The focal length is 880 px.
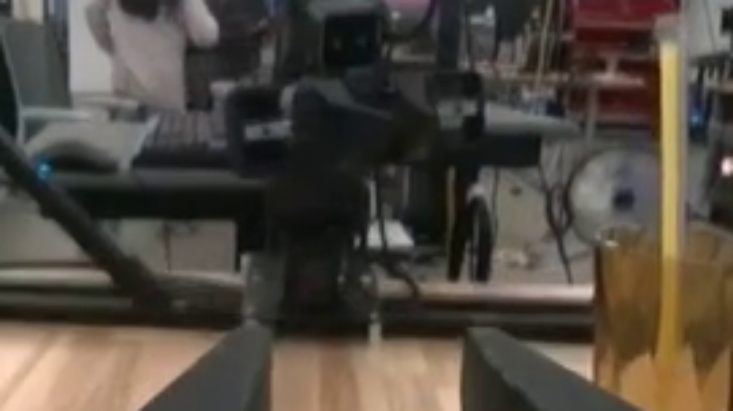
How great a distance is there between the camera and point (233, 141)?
592 mm

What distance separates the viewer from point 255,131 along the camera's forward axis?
59.1 centimetres

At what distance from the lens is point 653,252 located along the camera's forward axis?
1.474 feet

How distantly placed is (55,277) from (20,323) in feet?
0.259

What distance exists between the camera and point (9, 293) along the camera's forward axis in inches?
28.27

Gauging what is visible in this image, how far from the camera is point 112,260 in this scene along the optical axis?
72.0 cm

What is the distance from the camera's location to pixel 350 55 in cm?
63.2

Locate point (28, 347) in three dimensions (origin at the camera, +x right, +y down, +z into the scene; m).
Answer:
(-0.257, 0.108, 0.644)

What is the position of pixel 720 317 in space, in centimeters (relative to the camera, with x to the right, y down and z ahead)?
(17.5, 5.6, 45.3)

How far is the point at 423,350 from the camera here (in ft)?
2.297

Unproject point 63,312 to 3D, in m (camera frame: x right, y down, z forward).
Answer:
(-0.250, 0.088, 0.702)

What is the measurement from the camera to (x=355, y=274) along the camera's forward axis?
75.2 cm

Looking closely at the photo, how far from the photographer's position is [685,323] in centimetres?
45.2
